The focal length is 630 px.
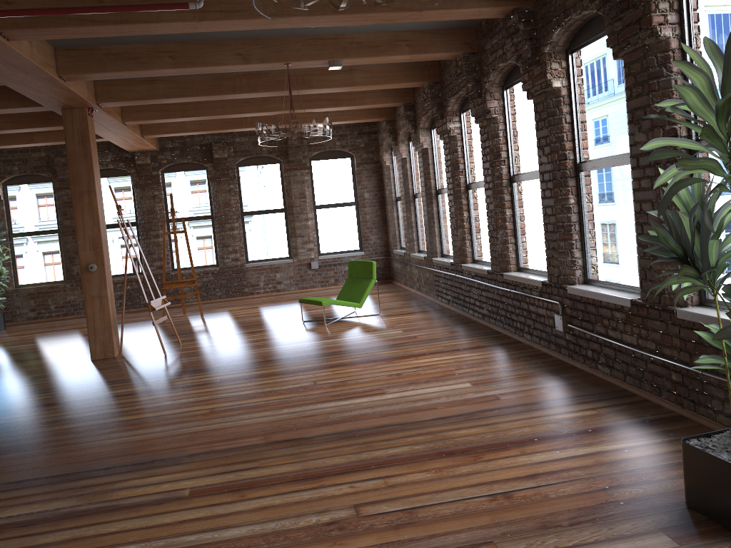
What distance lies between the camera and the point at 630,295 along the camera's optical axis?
472 cm

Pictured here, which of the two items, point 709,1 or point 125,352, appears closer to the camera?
point 709,1

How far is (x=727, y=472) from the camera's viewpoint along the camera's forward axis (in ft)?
8.66

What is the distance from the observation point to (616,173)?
4.86 meters

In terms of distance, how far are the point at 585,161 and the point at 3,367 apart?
7.23 metres

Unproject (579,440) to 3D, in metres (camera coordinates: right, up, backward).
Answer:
(1.29, -1.18, -3.81)

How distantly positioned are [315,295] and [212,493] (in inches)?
342

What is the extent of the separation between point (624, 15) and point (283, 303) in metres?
8.33

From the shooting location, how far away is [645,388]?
14.7 ft

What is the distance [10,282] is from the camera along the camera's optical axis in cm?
1214

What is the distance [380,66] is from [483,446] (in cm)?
565

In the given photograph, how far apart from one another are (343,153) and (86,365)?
7.20m

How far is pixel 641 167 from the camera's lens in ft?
14.0

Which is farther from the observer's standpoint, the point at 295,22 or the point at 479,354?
the point at 479,354

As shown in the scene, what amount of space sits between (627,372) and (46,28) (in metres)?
5.11

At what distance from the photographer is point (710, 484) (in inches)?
108

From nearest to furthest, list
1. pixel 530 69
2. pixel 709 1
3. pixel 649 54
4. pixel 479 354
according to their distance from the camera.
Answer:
1. pixel 709 1
2. pixel 649 54
3. pixel 530 69
4. pixel 479 354

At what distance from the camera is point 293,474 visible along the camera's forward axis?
3.71 meters

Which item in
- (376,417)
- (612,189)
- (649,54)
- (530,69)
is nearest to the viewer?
(649,54)

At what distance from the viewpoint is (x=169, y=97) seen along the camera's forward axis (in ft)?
25.6

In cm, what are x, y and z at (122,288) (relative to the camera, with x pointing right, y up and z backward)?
(-477, -86, -1242)

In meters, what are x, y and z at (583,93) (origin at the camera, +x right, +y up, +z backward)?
(1.82, 1.26, -5.27)
